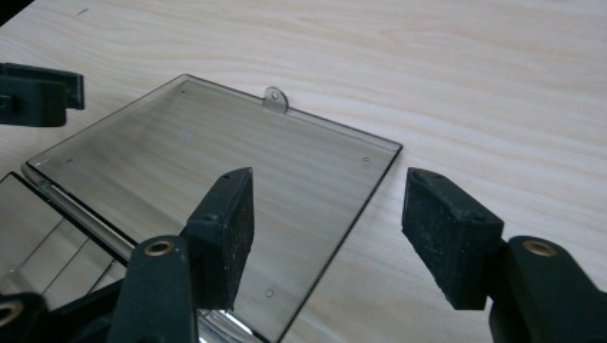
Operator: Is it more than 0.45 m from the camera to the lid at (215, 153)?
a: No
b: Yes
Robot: a
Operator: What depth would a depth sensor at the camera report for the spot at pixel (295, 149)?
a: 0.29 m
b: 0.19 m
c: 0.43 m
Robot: b
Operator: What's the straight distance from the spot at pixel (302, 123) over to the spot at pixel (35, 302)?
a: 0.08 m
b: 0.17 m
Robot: b
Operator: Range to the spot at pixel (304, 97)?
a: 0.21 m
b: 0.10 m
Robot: a
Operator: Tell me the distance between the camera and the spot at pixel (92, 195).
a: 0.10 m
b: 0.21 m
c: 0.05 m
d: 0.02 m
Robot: b
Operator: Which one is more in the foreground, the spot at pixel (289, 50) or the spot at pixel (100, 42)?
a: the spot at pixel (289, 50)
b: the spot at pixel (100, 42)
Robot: a
